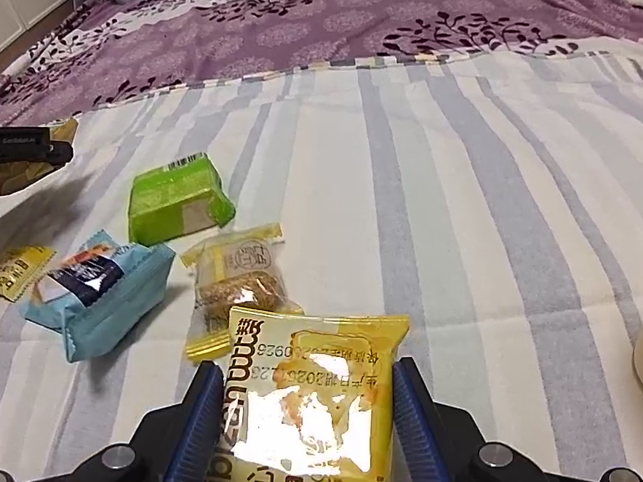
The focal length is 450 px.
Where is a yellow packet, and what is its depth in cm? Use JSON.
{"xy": [298, 474], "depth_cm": 10.0}
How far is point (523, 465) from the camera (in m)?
0.069
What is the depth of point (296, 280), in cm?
22.9
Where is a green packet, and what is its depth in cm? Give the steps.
Pixel: (181, 198)
Endpoints: (128, 212), (222, 185)
Apparent size = √((222 − 128)² + (212 − 185)²) = 98 px
True size ≈ 6.1 cm
Depth = focal length × true size ÷ apparent size = 450 × 6.1 ÷ 98 = 28.0 cm
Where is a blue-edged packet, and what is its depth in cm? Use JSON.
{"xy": [96, 296], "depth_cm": 20.0}
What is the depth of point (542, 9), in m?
0.642
